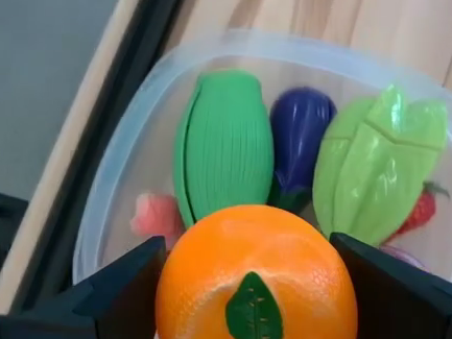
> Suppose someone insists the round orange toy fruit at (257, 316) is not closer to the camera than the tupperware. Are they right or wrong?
wrong
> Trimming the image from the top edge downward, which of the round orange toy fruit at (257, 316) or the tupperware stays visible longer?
the round orange toy fruit
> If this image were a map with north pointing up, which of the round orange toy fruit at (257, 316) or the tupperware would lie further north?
the tupperware
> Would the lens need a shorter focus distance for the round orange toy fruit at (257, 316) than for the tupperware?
yes
